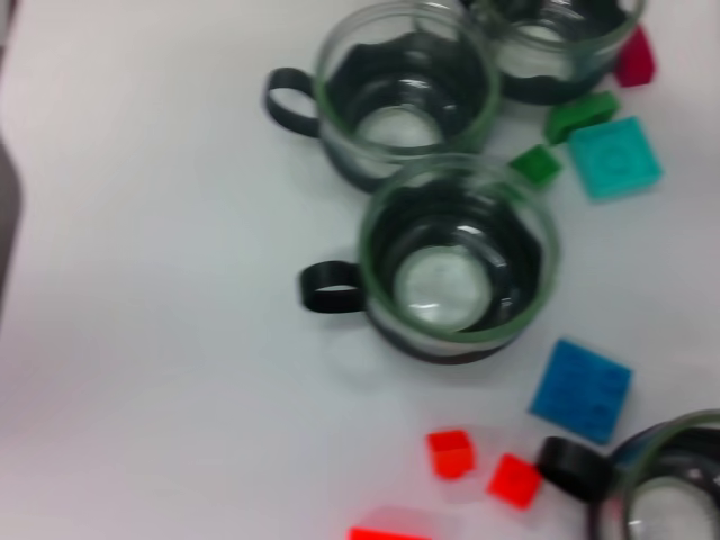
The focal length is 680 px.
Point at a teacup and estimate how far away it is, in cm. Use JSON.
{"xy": [456, 259], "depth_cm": 29.7}
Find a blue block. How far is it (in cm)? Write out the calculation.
Location: (579, 388)
Endpoints: (567, 430), (598, 354)
Size in pixels = sqrt((598 - 567)^2 + (430 - 354)^2) = 82 px
Physical size: about 3.4 cm
Distance from the camera = focal length * physical size / size in pixels = 680 * 3.4 / 82 = 28.2 cm
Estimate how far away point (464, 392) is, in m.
0.277
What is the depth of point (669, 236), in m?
0.306
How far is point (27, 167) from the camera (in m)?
0.313
